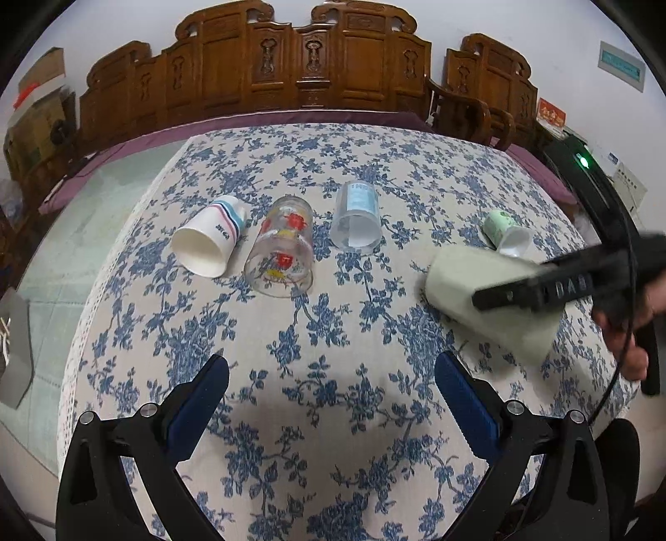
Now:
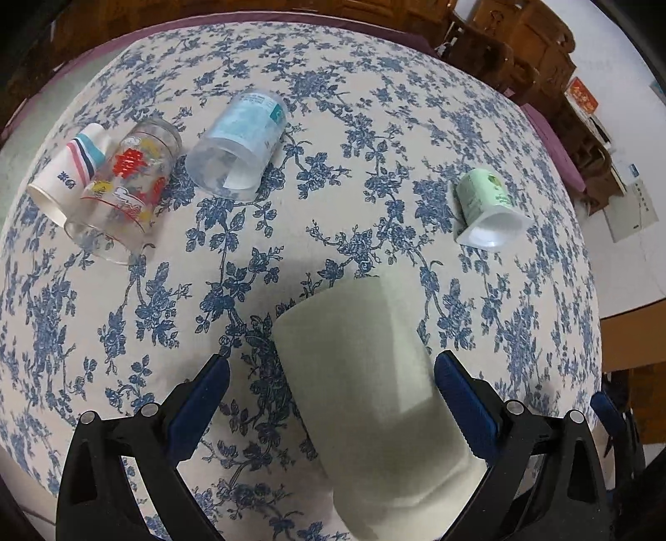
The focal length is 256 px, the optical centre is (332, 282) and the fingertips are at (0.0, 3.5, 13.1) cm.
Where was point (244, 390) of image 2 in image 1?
[403, 362]
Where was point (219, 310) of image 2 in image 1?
[375, 315]
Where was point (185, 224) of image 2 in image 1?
[331, 269]
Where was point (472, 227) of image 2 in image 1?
[499, 248]
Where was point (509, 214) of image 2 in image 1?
[520, 230]
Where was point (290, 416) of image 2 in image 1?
[436, 374]
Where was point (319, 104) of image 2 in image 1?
[384, 189]
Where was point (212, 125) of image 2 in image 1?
[342, 203]
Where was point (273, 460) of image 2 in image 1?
[431, 411]
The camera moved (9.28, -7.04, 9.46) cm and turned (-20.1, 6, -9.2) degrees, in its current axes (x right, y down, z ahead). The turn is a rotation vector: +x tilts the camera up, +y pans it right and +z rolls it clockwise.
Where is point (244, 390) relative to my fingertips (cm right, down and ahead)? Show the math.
Same point in image 1: (403, 362)
Lens distortion: too large to triangulate
Depth by eye ≈ 15.0 cm
Right of the camera ≈ -5.8 cm
Down from the camera ≈ 7.0 cm
Offset = (right, down, depth) - fingertips = (-5.8, 7.0, 15.0) - (0.0, 3.5, 13.1) = (-5.8, 3.5, 1.9) cm
Would closing now pinch that exact spot? no
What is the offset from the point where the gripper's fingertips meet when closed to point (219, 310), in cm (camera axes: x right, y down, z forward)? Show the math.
Same point in image 1: (375, 315)
Lens distortion: too large to triangulate
Depth by eye ≈ 16.0 cm
Right of the camera ≈ -7.6 cm
Down from the camera ≈ 1.8 cm
Offset = (right, down, depth) - fingertips = (-7.6, 1.8, 16.0) - (0.0, 3.5, 13.1) = (-7.6, -1.7, 2.9) cm
Would closing now pinch that exact spot? no
